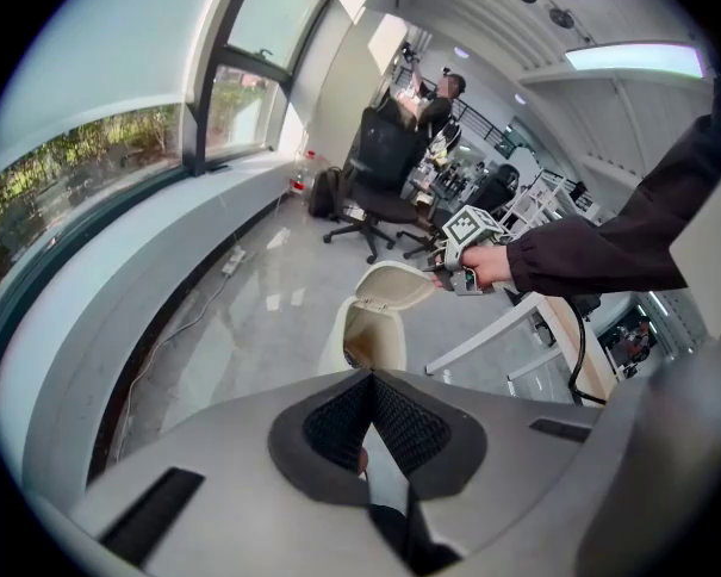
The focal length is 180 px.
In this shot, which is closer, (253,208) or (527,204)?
(253,208)

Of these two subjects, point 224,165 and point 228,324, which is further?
point 224,165

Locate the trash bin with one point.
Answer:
(333,337)

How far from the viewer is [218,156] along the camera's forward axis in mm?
790

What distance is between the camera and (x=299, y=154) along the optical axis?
124.9 centimetres

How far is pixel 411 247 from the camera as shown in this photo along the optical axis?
1.86m

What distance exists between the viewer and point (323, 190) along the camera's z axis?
1361mm

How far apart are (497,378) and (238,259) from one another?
1.92 metres

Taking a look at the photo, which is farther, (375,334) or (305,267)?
(305,267)

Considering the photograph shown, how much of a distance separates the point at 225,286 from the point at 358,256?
2.971 feet

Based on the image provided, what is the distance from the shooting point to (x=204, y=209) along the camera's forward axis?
0.60m

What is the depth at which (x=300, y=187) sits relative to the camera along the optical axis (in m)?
1.34

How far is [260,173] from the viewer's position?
3.021 feet

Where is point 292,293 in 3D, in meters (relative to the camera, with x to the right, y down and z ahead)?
(-0.366, 0.030, 0.940)

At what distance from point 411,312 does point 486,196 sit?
1.06 m

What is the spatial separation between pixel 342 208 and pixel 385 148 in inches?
23.51

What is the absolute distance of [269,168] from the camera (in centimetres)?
101.3

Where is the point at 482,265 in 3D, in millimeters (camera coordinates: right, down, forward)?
(219, -41, 286)
